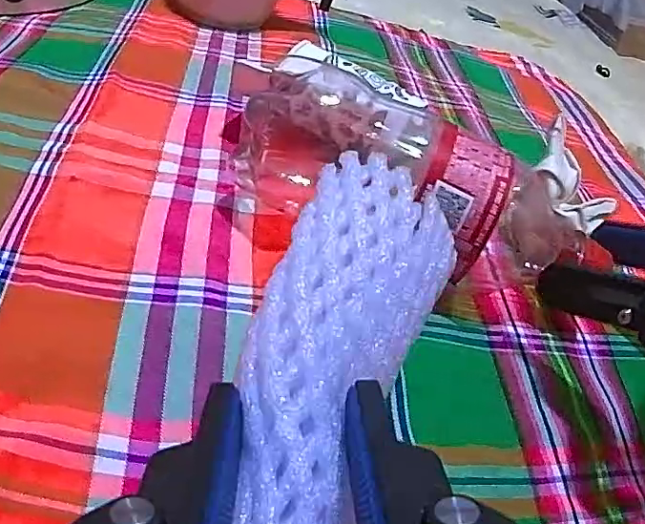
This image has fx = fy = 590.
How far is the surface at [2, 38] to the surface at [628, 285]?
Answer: approximately 338 millimetres
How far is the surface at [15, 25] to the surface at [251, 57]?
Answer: approximately 152 millimetres
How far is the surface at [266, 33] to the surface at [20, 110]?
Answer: approximately 198 millimetres
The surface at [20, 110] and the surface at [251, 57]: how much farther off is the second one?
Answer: approximately 110 millimetres
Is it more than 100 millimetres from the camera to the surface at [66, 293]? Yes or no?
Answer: yes
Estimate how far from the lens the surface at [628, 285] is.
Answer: approximately 180 millimetres
